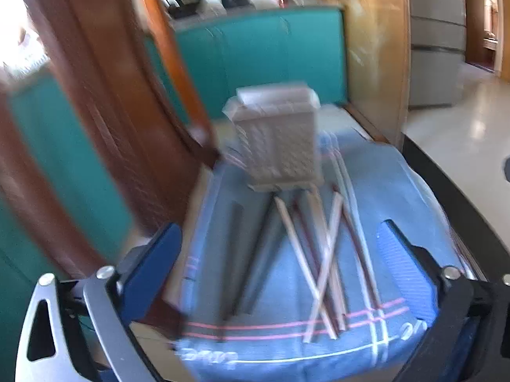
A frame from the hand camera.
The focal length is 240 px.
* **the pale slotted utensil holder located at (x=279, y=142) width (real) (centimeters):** 13.4
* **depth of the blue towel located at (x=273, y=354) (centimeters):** 19.4
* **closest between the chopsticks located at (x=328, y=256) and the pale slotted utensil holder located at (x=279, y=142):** chopsticks
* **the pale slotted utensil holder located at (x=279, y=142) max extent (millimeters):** 190
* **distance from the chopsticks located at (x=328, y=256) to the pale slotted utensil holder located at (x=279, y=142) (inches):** 7.4
